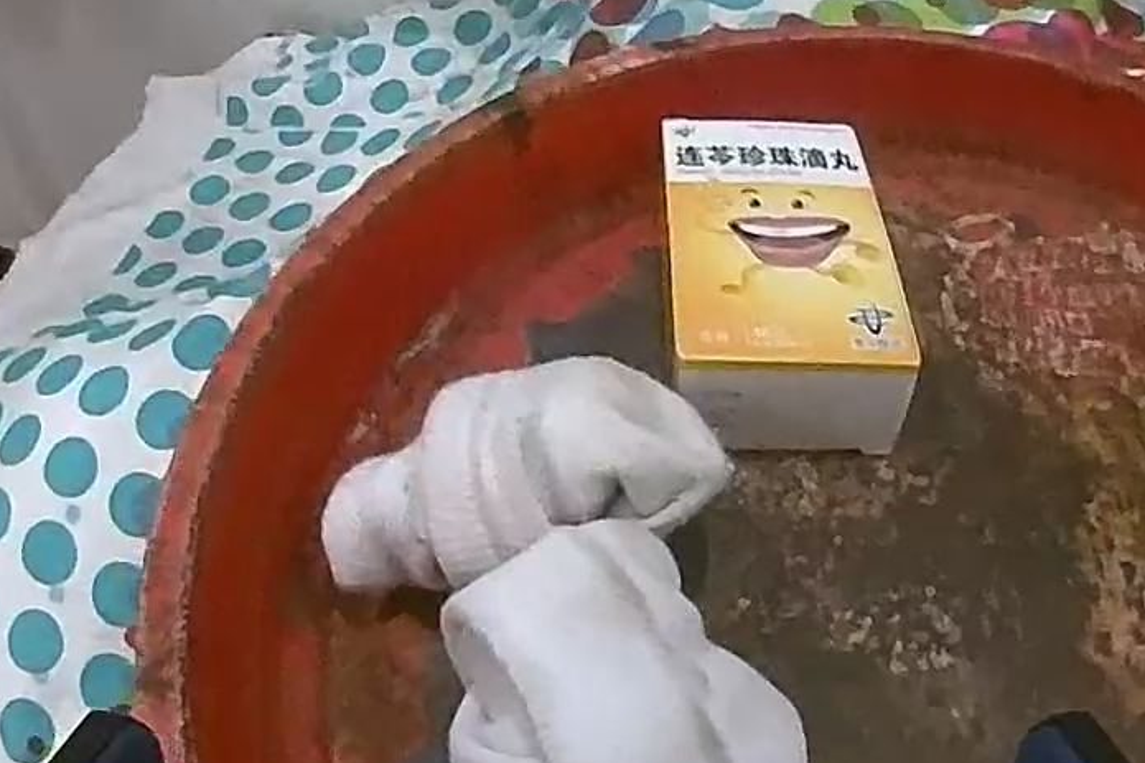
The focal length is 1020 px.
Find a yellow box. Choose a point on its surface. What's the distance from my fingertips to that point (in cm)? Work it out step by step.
Where the fingertips would meet: pixel (586, 693), depth ≈ 13.1 cm
Yellow box: pixel (789, 325), depth ≈ 20.5 cm
Ahead = object depth - fingertip depth = 20.5 - 13.1 = 7.4 cm
Right of the fingertips ≈ 4.1 cm
Down from the fingertips ≈ -5.6 cm
Straight-line distance = √(ahead² + right² + down²) = √(7.4² + 4.1² + (-5.6)²) = 10.1 cm
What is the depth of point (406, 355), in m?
0.243
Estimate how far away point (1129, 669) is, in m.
0.182
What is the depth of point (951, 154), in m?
0.288
